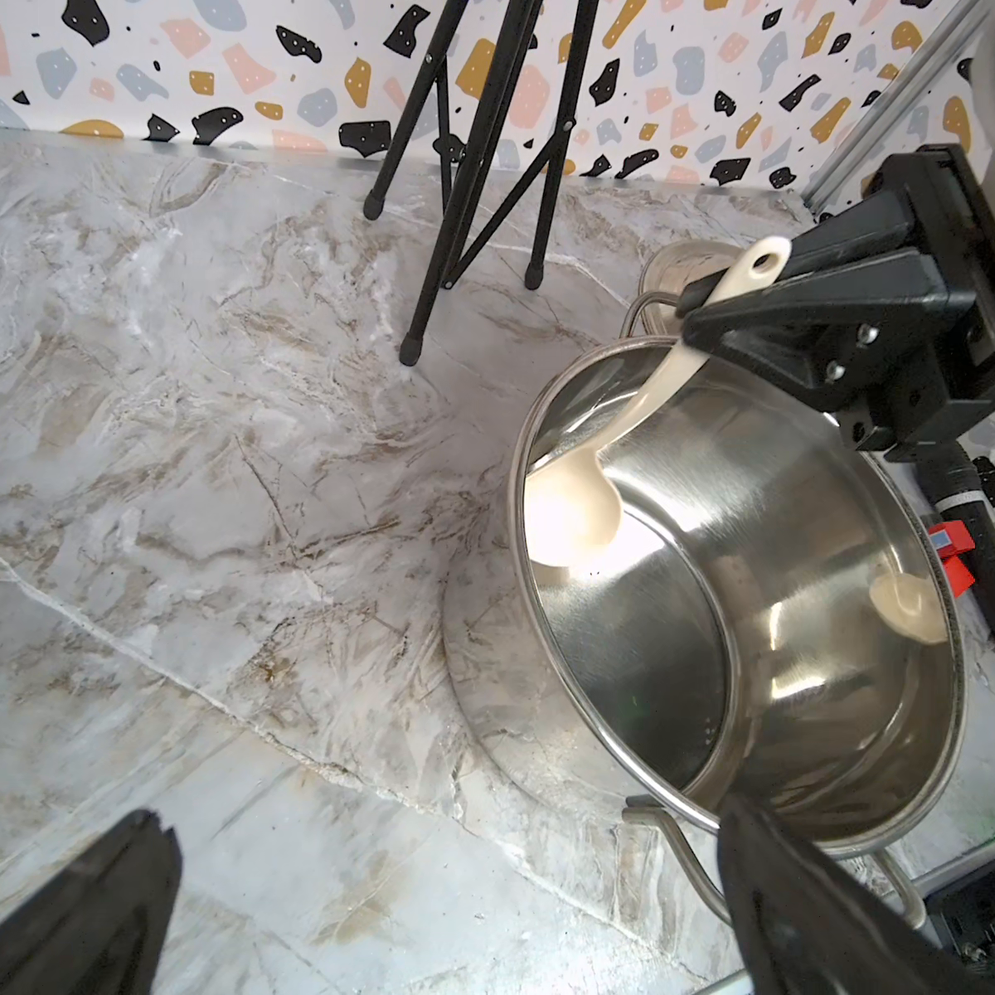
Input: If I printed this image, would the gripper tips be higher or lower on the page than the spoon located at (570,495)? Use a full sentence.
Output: The gripper tips are lower in the image.
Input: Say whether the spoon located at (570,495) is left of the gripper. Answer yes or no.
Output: no
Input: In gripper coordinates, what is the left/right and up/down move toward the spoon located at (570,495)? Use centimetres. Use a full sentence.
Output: The in-plane displacement from the gripper axis to the spoon located at (570,495) amounts to 7.7 cm to the right and 5.9 cm down.
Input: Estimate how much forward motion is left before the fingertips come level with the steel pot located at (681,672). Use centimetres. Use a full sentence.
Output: Along the gripper's pointing direction, the steel pot located at (681,672) lies ahead of the fingertips by 27.8 cm.
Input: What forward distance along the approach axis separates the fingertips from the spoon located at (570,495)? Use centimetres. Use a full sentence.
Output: The approach depth from the fingertips to the spoon located at (570,495) is about 25.7 cm.
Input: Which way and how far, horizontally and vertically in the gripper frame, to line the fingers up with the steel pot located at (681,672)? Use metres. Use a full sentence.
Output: The in-plane displacement from the gripper axis to the steel pot located at (681,672) amounts to 0.184 m to the right and 0.211 m down.
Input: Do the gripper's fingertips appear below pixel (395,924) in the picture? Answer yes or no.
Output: No.
